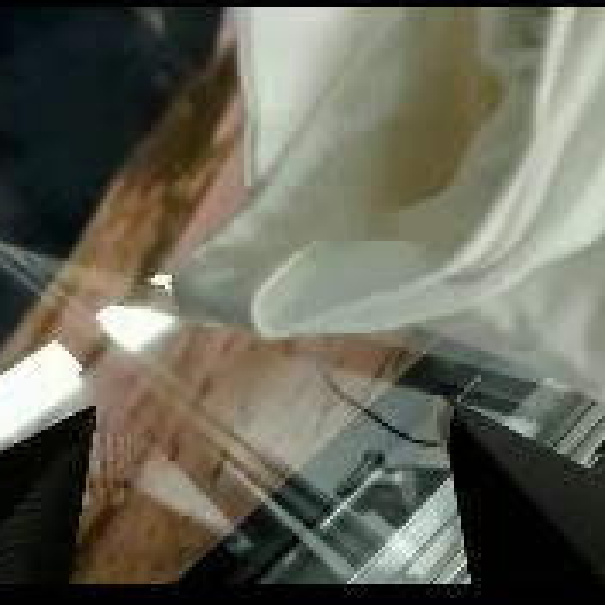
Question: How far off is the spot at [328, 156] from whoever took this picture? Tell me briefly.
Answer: Roughly 25.3 cm.

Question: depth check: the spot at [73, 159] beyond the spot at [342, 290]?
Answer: no

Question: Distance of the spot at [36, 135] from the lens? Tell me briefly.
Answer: 17.9 cm, roughly.

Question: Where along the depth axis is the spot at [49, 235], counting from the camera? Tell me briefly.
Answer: Roughly 19.1 cm.

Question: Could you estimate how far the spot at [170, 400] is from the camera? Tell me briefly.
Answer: The spot at [170, 400] sits about 24.7 cm away.

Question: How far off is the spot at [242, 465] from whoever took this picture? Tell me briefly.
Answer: Estimated at 29.1 cm.

